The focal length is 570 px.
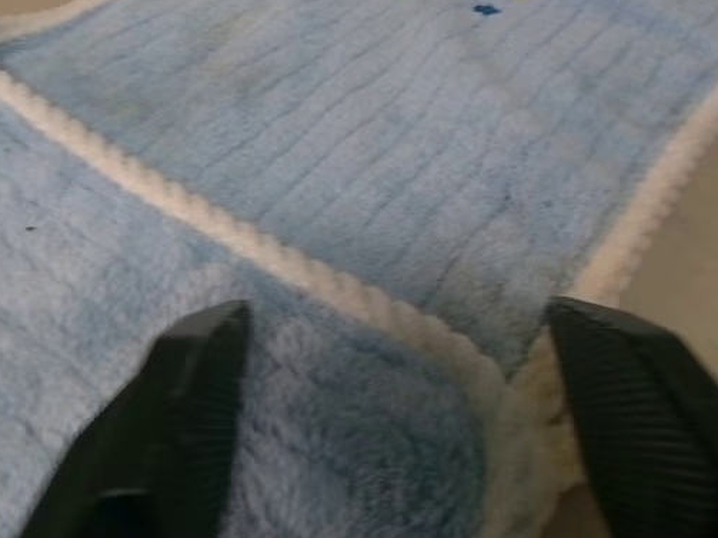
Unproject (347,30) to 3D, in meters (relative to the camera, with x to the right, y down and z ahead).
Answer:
(-0.004, -0.076, 0.176)

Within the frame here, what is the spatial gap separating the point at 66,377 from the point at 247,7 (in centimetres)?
14.3

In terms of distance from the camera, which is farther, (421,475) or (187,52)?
(187,52)

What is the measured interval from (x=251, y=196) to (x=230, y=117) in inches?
1.27

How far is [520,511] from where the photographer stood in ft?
0.268

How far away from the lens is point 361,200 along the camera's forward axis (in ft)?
0.406

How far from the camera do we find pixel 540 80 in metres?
0.157

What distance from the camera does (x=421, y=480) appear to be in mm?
84

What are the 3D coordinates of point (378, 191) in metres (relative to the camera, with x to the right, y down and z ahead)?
(0.004, -0.017, 0.126)

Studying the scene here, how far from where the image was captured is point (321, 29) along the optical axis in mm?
177

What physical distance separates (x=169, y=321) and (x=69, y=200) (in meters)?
0.046

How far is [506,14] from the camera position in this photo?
0.184 meters

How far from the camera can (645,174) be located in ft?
0.444

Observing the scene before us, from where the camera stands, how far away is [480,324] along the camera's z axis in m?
0.105

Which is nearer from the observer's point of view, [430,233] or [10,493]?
[10,493]

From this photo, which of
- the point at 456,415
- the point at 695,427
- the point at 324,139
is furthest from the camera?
the point at 324,139

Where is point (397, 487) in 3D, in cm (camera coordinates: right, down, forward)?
(0.6, 3.3, 8.5)

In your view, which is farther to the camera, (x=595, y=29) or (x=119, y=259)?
(x=595, y=29)

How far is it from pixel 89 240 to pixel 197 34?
0.091 m

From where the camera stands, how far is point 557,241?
0.118 metres

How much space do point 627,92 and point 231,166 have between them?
0.363ft

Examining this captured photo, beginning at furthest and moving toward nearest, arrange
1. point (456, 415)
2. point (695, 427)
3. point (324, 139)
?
point (324, 139)
point (456, 415)
point (695, 427)

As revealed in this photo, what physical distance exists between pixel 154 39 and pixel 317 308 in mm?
122
